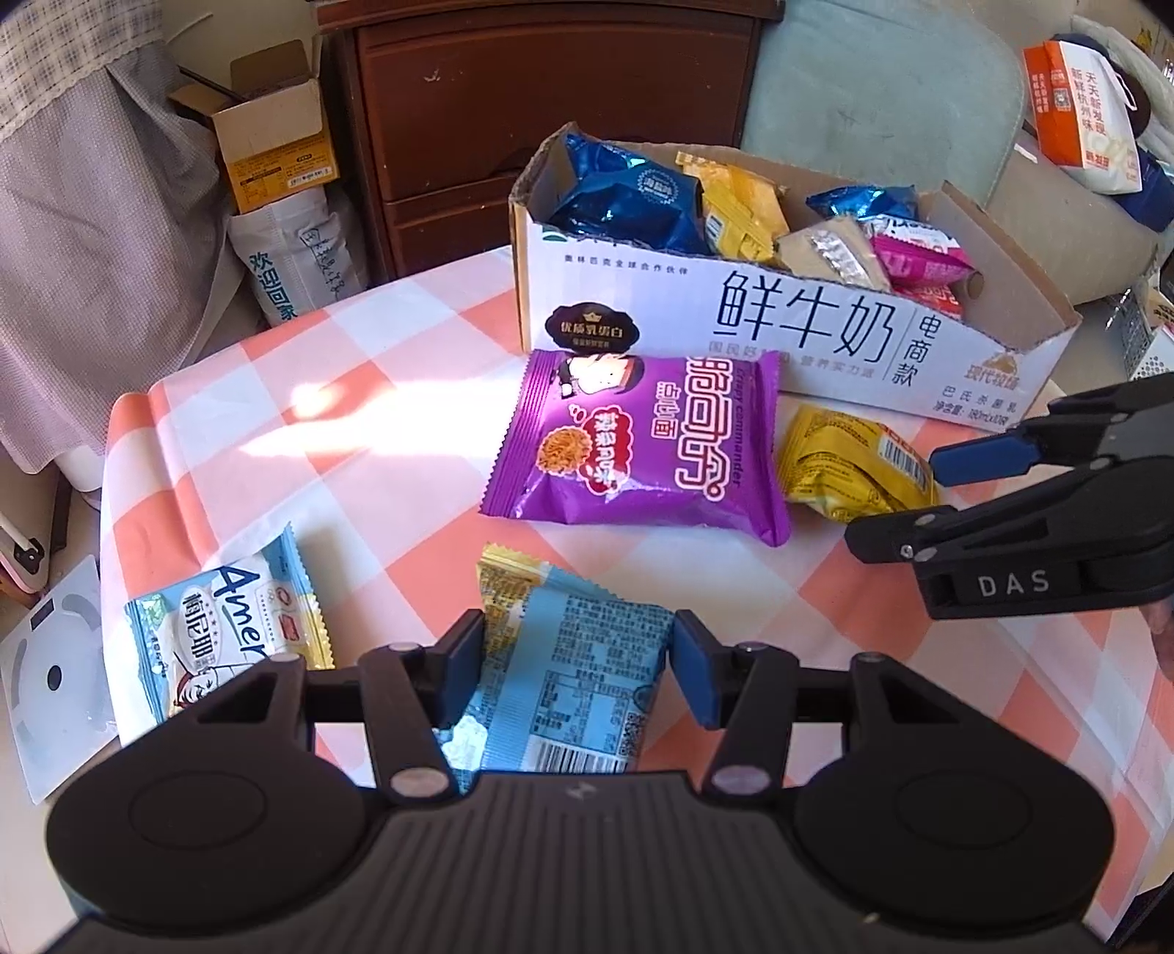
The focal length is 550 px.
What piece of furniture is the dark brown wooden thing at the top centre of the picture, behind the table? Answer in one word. Cabinet
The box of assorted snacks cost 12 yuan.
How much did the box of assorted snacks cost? 12 yuan
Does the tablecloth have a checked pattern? Yes, the tablecloth has a checked pattern.
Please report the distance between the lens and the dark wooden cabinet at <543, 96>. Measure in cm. 42.9
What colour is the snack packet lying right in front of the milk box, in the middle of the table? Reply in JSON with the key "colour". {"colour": "purple"}
